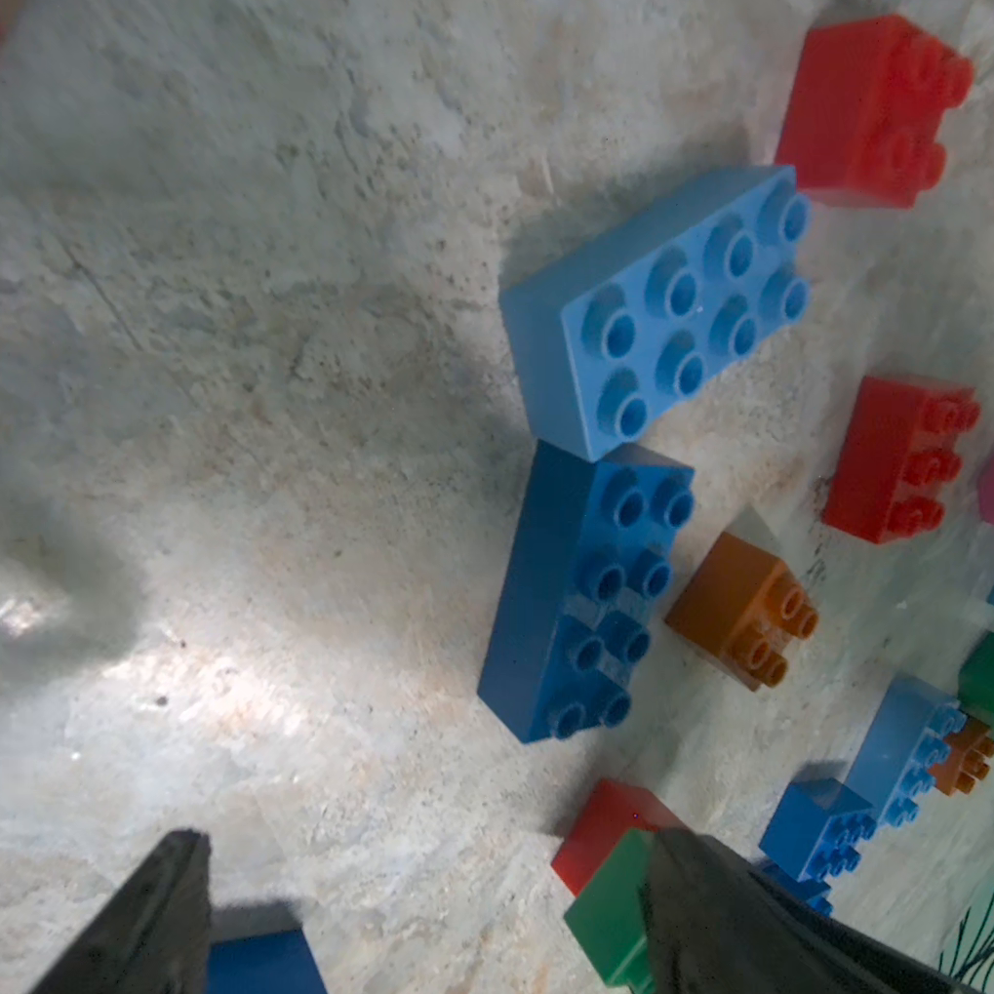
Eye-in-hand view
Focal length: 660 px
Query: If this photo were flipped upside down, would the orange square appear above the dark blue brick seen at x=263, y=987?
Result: no
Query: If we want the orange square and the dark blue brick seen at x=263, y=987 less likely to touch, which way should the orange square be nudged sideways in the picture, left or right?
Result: right
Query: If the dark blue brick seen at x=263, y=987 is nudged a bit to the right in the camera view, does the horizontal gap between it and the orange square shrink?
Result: yes
